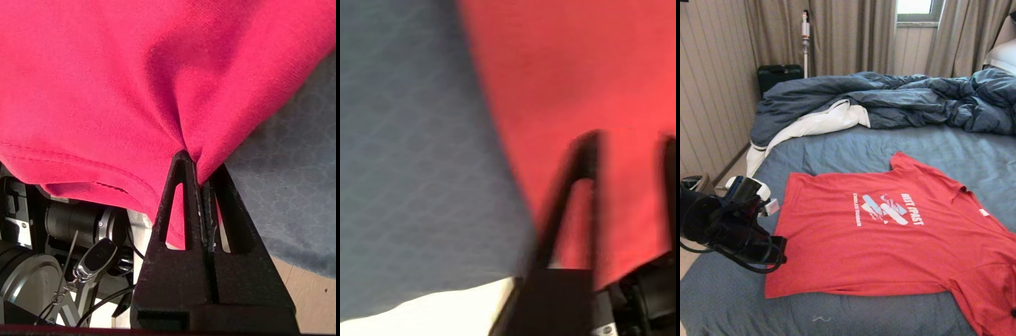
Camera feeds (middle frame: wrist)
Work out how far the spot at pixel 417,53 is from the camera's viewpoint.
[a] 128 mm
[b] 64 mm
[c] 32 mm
[a] 128 mm

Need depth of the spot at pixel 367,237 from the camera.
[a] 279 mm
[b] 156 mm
[b] 156 mm

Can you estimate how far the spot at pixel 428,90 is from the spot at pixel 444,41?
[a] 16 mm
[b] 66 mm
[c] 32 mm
[a] 16 mm

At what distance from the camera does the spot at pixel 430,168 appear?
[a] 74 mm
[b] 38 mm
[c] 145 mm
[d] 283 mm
[c] 145 mm

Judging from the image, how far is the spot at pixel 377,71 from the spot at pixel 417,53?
12 mm

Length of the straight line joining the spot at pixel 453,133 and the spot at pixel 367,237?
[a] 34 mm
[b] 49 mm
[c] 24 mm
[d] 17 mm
[b] 49 mm

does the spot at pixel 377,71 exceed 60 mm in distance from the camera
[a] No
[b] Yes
[b] Yes

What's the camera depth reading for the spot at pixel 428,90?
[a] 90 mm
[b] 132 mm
[b] 132 mm

